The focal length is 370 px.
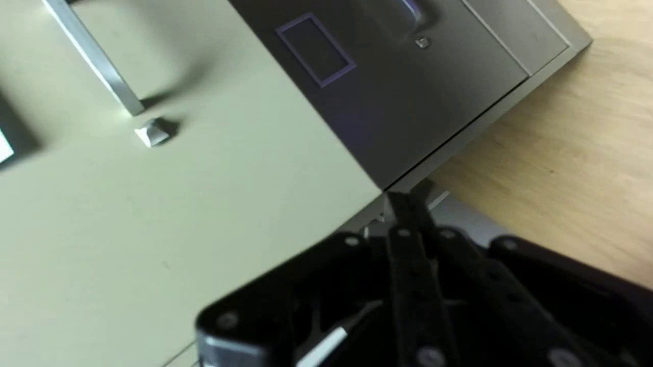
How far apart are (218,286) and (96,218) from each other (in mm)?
73

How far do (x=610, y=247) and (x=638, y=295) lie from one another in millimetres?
704

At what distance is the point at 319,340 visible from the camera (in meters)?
0.112

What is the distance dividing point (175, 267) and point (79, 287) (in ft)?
0.146

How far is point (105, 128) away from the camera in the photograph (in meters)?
0.210

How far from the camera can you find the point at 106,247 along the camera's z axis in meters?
0.194

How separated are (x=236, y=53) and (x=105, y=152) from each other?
0.098 m

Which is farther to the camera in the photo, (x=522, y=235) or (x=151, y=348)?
(x=522, y=235)

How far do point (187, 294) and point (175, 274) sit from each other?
1.2 centimetres

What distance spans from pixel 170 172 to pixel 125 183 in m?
0.024

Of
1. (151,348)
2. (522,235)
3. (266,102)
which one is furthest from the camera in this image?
(522,235)

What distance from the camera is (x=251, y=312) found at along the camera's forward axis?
0.089m

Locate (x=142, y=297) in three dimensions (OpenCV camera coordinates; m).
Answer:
(-0.095, 0.057, 0.191)

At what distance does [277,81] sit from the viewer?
0.798ft

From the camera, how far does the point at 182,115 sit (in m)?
0.222

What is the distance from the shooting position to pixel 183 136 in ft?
0.718

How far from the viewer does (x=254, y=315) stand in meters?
0.088

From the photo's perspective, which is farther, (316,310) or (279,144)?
(279,144)

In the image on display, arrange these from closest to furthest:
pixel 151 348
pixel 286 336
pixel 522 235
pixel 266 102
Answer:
pixel 286 336
pixel 151 348
pixel 266 102
pixel 522 235

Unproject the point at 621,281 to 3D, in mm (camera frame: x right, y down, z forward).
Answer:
(80, 26, 103)

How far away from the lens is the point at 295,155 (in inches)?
9.15

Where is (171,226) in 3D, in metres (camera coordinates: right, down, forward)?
(-0.086, 0.022, 0.205)

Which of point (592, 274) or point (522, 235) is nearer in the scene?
point (592, 274)
